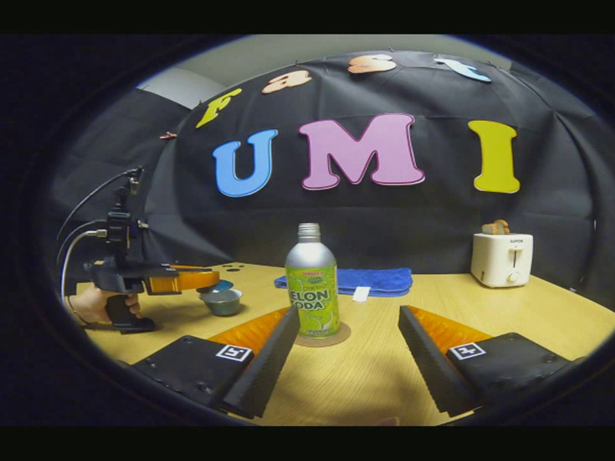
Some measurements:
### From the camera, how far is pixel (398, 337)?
8.3 inches

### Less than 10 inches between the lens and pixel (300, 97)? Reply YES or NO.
NO

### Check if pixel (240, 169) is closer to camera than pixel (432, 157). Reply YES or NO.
NO

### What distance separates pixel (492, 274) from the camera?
11.3 inches

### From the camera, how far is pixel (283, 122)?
23.8 inches

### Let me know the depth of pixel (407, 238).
20.0 inches

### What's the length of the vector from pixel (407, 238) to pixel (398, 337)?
14.3 inches

